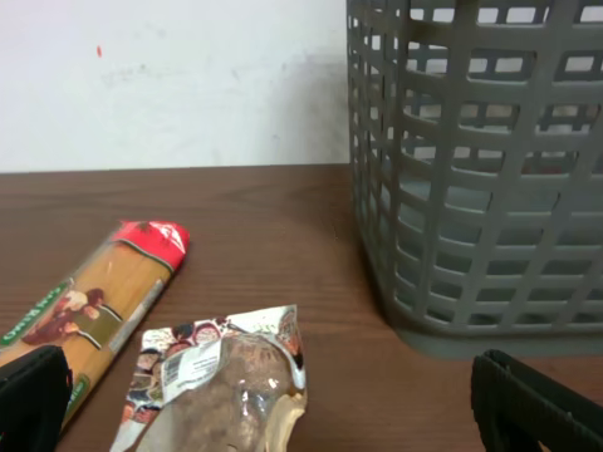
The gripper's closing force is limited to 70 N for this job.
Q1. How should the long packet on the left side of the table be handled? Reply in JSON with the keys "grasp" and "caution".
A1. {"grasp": "close the jaws across its narrow width, near the middle", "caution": "squeeze gently and avoid bending it, as the contents may snap"}

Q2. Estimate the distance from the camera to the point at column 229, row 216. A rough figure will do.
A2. 49 centimetres

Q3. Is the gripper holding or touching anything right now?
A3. No, the gripper's jaws are open and it isn't holding or touching anything.

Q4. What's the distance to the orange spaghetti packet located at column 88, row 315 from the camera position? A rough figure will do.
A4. 29 centimetres

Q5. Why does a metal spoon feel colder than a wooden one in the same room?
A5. Metal conducts heat away from your hand faster than wood does, so it feels colder even at the same temperature.

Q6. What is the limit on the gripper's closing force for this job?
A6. The closing force is limited to 70 N.

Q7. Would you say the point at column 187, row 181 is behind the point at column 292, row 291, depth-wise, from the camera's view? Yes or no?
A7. yes

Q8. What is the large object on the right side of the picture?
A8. It is a grey plastic basket with rows of holes in its sides.

